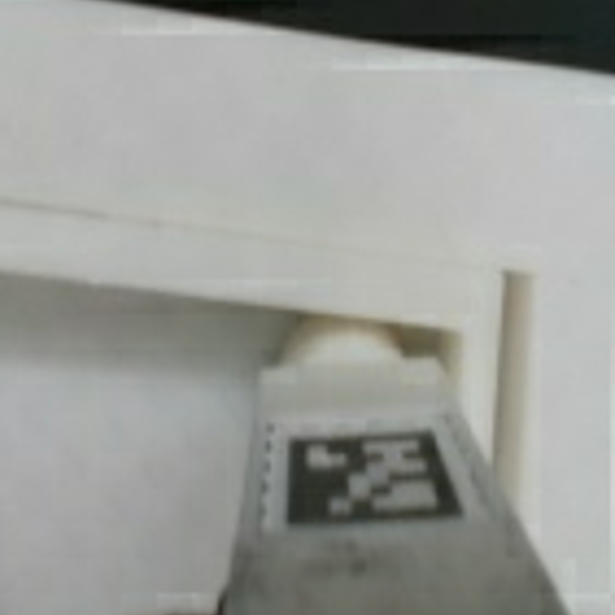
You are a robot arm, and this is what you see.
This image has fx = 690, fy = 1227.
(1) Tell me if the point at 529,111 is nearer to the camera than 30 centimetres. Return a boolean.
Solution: True
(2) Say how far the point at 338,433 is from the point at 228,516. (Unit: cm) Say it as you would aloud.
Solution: Seven centimetres.
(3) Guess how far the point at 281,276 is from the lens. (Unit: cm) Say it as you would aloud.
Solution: Twelve centimetres.
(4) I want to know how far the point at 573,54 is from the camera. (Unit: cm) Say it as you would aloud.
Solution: Fourteen centimetres.
